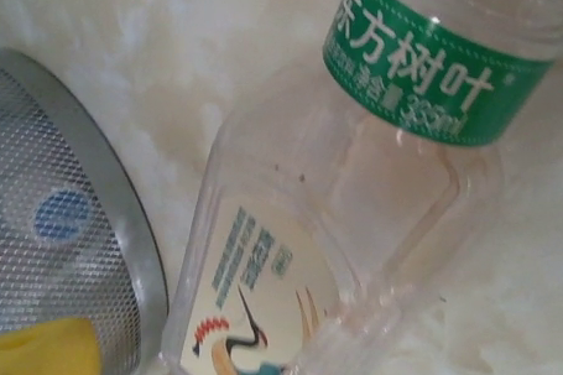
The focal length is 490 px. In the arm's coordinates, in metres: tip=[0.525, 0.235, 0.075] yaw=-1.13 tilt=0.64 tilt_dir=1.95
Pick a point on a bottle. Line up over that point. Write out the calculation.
Bottle: at (353, 173)
Spot straight below the gripper: (352, 324)
Error right in the image ≈ -0.003 m
Error up in the image ≈ 0.031 m
Image right, in the arm's axes = (cos(yaw), sin(yaw)) = (cos(-1.13), sin(-1.13)) = (0.427, -0.904)
Image up, in the arm's axes = (-sin(yaw), cos(yaw)) = (0.904, 0.427)
Move = error right * image right + error up * image up = -0.003 * (0.427, -0.904) + 0.031 * (0.904, 0.427) = (0.027, 0.016) m
Target = tip + move = (0.525, 0.235) + (0.027, 0.016) = (0.552, 0.251) m
Distance to move = sqrt(0.027^2 + 0.016^2) = 0.031 m
Lined up already (within 0.02 m)? 0.031 >= 0.02, so no
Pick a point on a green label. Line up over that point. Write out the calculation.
Green label: at (447, 89)
Spot straight below the gripper: (352, 324)
Error right in the image ≈ 0.012 m
Error up in the image ≈ 0.049 m
Image right, in the arm's axes = (cos(yaw), sin(yaw)) = (cos(-1.13), sin(-1.13)) = (0.427, -0.904)
Image up, in the arm's axes = (-sin(yaw), cos(yaw)) = (0.904, 0.427)
Move = error right * image right + error up * image up = 0.012 * (0.427, -0.904) + 0.049 * (0.904, 0.427) = (0.049, 0.010) m
Target = tip + move = (0.525, 0.235) + (0.049, 0.010) = (0.574, 0.245) m
Distance to move = sqrt(0.049^2 + 0.010^2) = 0.050 m
Lined up already (within 0.02 m)? 0.050 >= 0.02, so no
